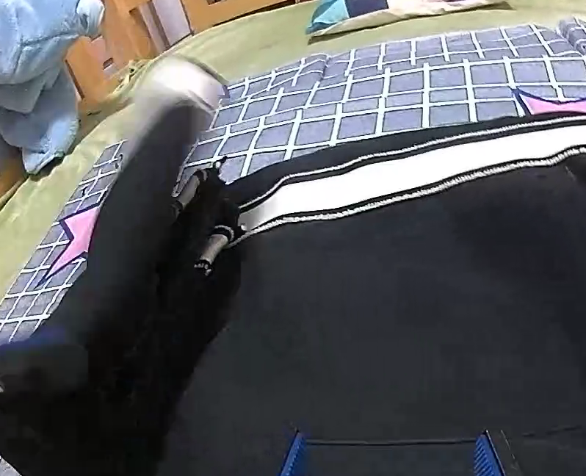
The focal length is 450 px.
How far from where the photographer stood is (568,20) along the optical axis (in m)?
0.513

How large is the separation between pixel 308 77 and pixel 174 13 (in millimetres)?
2216

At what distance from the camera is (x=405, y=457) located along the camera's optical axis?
0.539 ft

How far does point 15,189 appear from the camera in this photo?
80.9cm

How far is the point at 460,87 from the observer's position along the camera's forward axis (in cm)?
41.4

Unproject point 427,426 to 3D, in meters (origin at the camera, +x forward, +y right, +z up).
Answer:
(0.173, 0.056, -0.079)

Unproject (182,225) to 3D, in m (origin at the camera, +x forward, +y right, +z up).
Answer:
(0.301, -0.075, 0.010)

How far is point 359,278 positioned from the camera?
10.06 inches

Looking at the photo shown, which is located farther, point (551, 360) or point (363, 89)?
point (363, 89)

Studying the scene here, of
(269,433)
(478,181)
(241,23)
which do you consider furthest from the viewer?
(241,23)

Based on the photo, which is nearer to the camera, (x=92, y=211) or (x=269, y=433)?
(x=269, y=433)

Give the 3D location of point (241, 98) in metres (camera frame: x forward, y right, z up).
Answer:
(0.635, -0.080, 0.202)

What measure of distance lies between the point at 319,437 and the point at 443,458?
57mm

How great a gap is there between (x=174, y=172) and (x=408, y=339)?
6.26 inches

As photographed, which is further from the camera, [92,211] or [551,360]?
[92,211]

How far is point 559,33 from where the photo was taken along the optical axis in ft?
1.623

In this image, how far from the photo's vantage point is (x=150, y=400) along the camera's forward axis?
0.221 meters

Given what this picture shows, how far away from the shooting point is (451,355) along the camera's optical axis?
0.194 meters

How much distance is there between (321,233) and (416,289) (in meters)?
0.083

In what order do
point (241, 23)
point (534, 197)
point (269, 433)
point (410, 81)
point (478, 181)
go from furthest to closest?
1. point (241, 23)
2. point (410, 81)
3. point (478, 181)
4. point (534, 197)
5. point (269, 433)

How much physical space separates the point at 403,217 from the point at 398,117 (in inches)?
6.74

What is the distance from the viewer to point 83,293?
0.673 ft

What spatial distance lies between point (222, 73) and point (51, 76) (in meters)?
0.377
